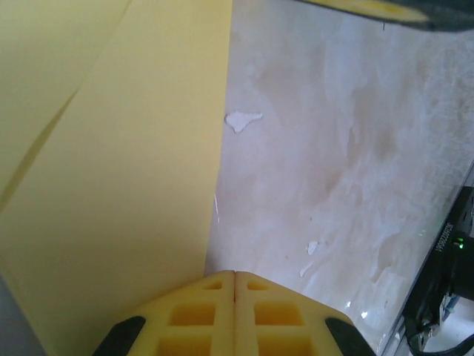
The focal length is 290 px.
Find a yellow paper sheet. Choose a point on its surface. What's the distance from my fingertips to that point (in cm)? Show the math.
Where the fingertips would meet: at (234, 286), depth ≈ 9.4 cm
Yellow paper sheet: at (106, 219), depth ≈ 6.9 cm
Forward = object depth − fingertip depth = 6.9 − 9.4 = -2.5 cm
Right of the fingertips ≈ -3.1 cm
Down from the fingertips ≈ -2.5 cm
Distance = √(forward² + right² + down²) = √((-2.5)² + (-3.1)² + (-2.5)²) = 4.7 cm
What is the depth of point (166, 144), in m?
0.077
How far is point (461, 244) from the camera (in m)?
0.290
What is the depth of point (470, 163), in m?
0.354
